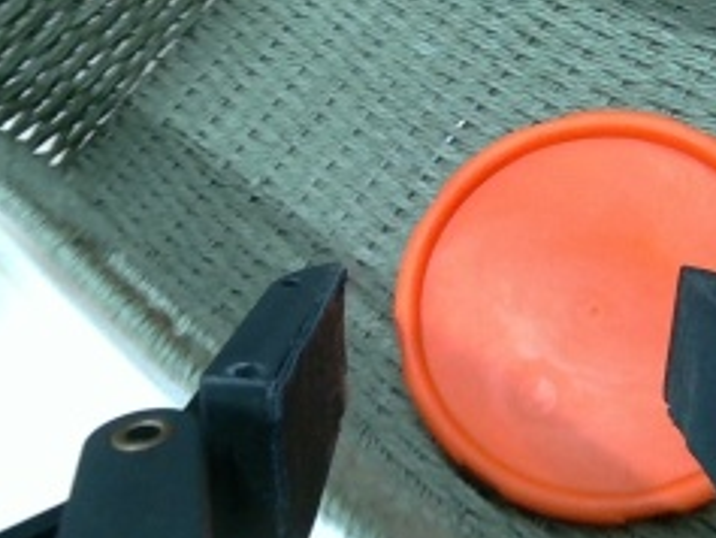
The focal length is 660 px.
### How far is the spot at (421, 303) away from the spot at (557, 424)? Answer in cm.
Roughly 6.9 cm

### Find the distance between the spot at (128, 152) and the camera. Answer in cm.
Roughly 37.8 cm

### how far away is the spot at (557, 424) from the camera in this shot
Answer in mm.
Roughly 226 mm

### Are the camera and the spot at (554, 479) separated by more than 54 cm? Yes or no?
No

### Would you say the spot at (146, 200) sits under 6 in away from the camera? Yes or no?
No

